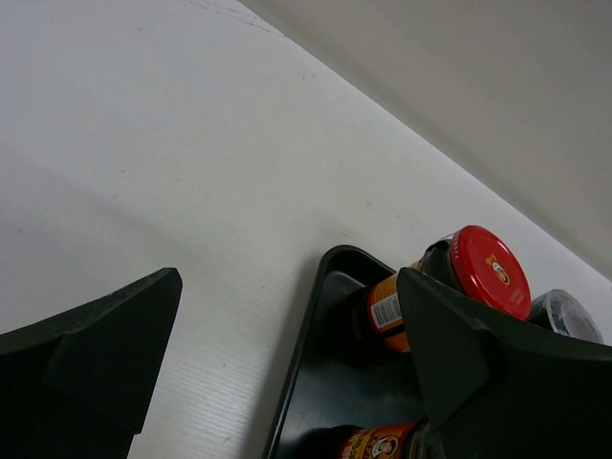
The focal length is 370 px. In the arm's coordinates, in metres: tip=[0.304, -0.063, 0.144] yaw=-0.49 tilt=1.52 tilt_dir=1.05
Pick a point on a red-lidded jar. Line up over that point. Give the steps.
Red-lidded jar: pixel (470, 260)
Spot straight below the gripper: (184, 362)
Gap right in the image ≈ 0.121 m
Gap up in the image ≈ 0.042 m
Image right, in the arm's axes = (cos(yaw), sin(yaw)) = (cos(-0.49), sin(-0.49)) = (0.882, -0.471)
Image up, in the arm's axes = (-sin(yaw), cos(yaw)) = (0.471, 0.882)
Move = gap right * image right + gap up * image up = 0.121 * (0.882, -0.471) + 0.042 * (0.471, 0.882) = (0.127, -0.020) m
Target = tip + move = (0.304, -0.063) + (0.127, -0.020) = (0.431, -0.083) m
Length of the move = sqrt(0.127^2 + (-0.020)^2) = 0.129 m
Lined up before the move (within 0.02 m)? 0.129 >= 0.02, so no
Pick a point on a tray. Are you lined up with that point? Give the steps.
Tray: pixel (326, 392)
Spot straight below the gripper: (184, 362)
Gap right in the image ≈ 0.110 m
Gap up in the image ≈ -0.006 m
Image right, in the arm's axes = (cos(yaw), sin(yaw)) = (cos(-0.49), sin(-0.49)) = (0.882, -0.471)
Image up, in the arm's axes = (-sin(yaw), cos(yaw)) = (0.471, 0.882)
Move = gap right * image right + gap up * image up = 0.110 * (0.882, -0.471) + (-0.006) * (0.471, 0.882) = (0.094, -0.057) m
Target = tip + move = (0.304, -0.063) + (0.094, -0.057) = (0.398, -0.120) m
Length of the move = sqrt(0.094^2 + (-0.057)^2) = 0.110 m
Lined up (within 0.02 m)? 0.110 >= 0.02, so no
